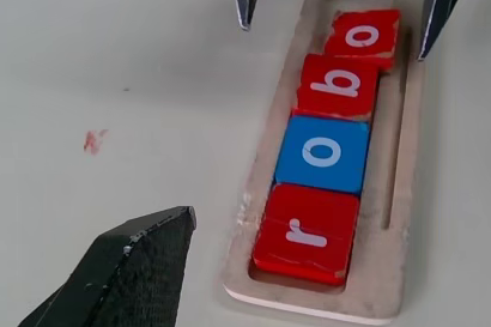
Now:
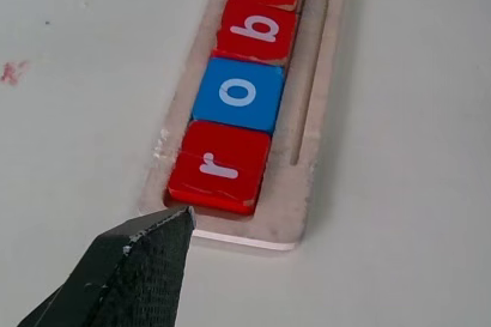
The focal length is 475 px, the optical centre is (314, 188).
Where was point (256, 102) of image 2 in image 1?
[342, 161]
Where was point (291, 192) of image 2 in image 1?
[384, 259]
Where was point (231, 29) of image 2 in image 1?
[311, 86]
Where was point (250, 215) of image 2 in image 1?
[342, 286]
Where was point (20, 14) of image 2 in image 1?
[103, 82]
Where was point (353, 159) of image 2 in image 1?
[450, 221]
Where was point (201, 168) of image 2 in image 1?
[287, 235]
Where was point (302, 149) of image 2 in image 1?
[393, 211]
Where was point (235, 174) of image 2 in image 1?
[323, 241]
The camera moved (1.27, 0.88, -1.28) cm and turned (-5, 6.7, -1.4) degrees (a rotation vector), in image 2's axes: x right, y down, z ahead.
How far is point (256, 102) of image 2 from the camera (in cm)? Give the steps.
Match in image 1: (342, 161)
Lens distortion: small
Corrected for the turn = (342, 161) rotated by (5, -6.7, 1.4) degrees = (288, 119)
Disparity in x = 288 − 256 = 32 px
Pixels from centre = 288 − 314 = -26 px
Depth = (focal length × move right − pixels from centre × move ahead) ÷ disparity = (475 × 1.27 − (-26) × (-1.28)) ÷ 32 = (603.25 − 33.28) ÷ 32 = 569.97 ÷ 32 = 17.8 cm
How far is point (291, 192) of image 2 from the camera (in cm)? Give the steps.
Match in image 1: (384, 259)
Lens distortion: small
Corrected for the turn = (384, 259) rotated by (5, -6.7, 1.4) degrees = (326, 218)
Disparity in x = 326 − 291 = 35 px
Pixels from centre = 326 − 314 = 12 px
Depth = (focal length × move right − pixels from centre × move ahead) ÷ disparity = (475 × 1.27 − 12 × (-1.28)) ÷ 35 = (603.25 − (-15.36)) ÷ 35 = 618.61 ÷ 35 = 17.7 cm
